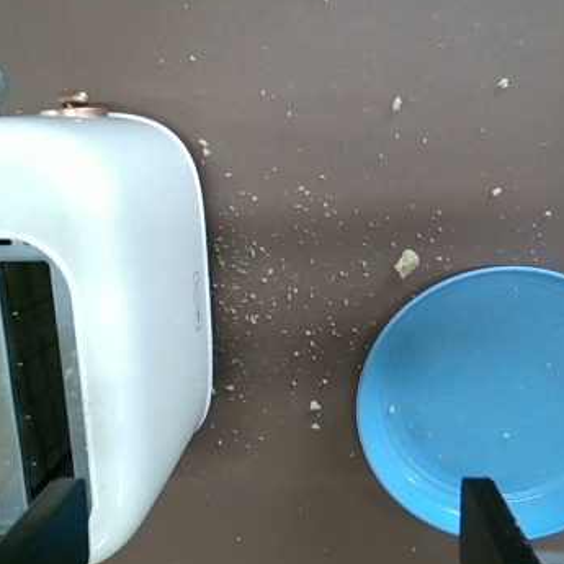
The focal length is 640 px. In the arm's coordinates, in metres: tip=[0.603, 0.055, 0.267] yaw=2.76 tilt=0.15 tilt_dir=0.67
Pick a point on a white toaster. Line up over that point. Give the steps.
White toaster: pixel (66, 211)
Spot straight below the gripper: (331, 256)
Offset right in the image ≈ -0.103 m
Offset up in the image ≈ 0.057 m
Image right, in the arm's axes = (cos(yaw), sin(yaw)) = (cos(2.76), sin(2.76)) = (-0.928, 0.372)
Image up, in the arm's axes = (-sin(yaw), cos(yaw)) = (-0.372, -0.928)
Move = offset right × image right + offset up × image up = -0.103 × (-0.928, 0.372) + 0.057 × (-0.372, -0.928) = (0.074, -0.091) m
Goal = tip + move = (0.603, 0.055) + (0.074, -0.091) = (0.677, -0.036) m
Distance to move = √(0.074² + (-0.091)²) = 0.117 m
Lined up already (within 0.02 m)? 0.117 ≥ 0.02, so no
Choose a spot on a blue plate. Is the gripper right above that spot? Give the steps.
Blue plate: pixel (512, 375)
Spot straight below the gripper: (331, 256)
Offset right in the image ≈ 0.124 m
Offset up in the image ≈ -0.083 m
Image right, in the arm's axes = (cos(yaw), sin(yaw)) = (cos(2.76), sin(2.76)) = (-0.928, 0.372)
Image up, in the arm's axes = (-sin(yaw), cos(yaw)) = (-0.372, -0.928)
Move = offset right × image right + offset up × image up = 0.124 × (-0.928, 0.372) + (-0.083) × (-0.372, -0.928) = (-0.084, 0.123) m
Goal = tip + move = (0.603, 0.055) + (-0.084, 0.123) = (0.519, 0.178) m
Distance to move = √((-0.084)² + 0.123²) = 0.149 m
Lined up (within 0.02 m)? 0.149 ≥ 0.02, so no
